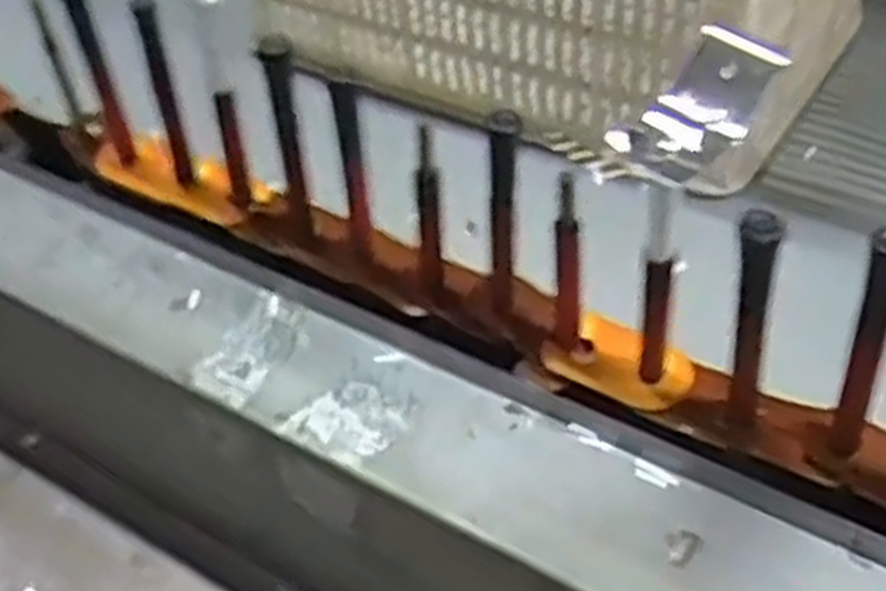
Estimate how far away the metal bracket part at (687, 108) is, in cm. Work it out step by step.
Opposite edges: (761, 42), (642, 173)
Real size ~ 8.1 cm
Size in the image = sqrt((761 - 642)**2 + (173 - 42)**2) = 177 px
Focal length ~ 1070 px
Depth = focal length * real size / size in the image = 1070 * 8.1 / 177 = 49.0 cm
